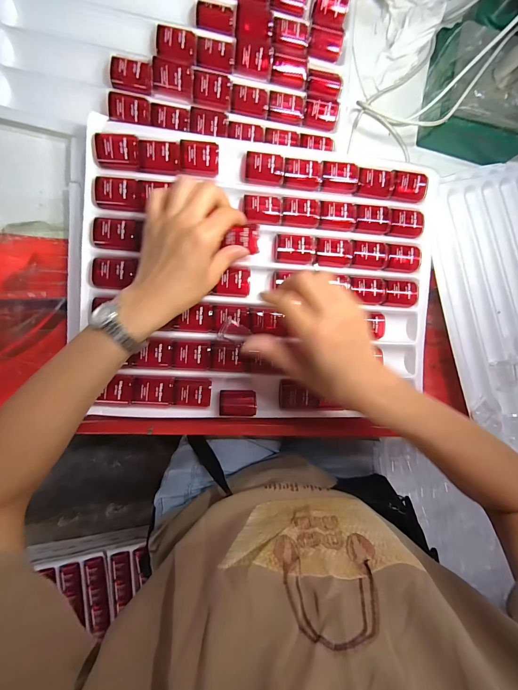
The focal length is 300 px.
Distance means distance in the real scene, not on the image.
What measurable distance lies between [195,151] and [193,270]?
15.0 centimetres

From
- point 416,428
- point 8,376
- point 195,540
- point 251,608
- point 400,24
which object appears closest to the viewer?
point 251,608

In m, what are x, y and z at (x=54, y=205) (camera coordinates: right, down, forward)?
(-0.231, -0.158, 0.339)

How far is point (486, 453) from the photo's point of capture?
0.27 metres

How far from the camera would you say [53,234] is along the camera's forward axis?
34.2 cm

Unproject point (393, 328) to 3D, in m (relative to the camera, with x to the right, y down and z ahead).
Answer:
(0.173, -0.021, 0.384)

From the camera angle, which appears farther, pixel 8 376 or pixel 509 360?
pixel 509 360

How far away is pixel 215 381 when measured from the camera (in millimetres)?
346

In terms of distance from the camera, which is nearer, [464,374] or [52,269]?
[52,269]

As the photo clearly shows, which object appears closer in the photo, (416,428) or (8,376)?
(416,428)

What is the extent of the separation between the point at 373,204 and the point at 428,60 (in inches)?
9.44

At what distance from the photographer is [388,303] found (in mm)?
358

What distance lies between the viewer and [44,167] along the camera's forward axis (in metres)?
0.34

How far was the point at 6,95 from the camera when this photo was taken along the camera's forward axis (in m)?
0.32

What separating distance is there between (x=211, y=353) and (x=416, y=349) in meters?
0.25

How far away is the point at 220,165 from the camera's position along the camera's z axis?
0.34 meters

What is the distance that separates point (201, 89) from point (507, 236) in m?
0.42

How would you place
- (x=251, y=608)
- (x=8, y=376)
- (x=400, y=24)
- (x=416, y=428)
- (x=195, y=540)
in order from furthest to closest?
(x=400, y=24), (x=8, y=376), (x=195, y=540), (x=416, y=428), (x=251, y=608)

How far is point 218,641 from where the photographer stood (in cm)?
18.3

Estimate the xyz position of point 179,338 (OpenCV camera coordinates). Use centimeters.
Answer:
(-8.5, -0.7, 32.0)

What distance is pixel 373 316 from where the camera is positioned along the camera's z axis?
0.35 metres

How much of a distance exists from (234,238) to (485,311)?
33.5 cm

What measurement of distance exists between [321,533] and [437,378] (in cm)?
27.4
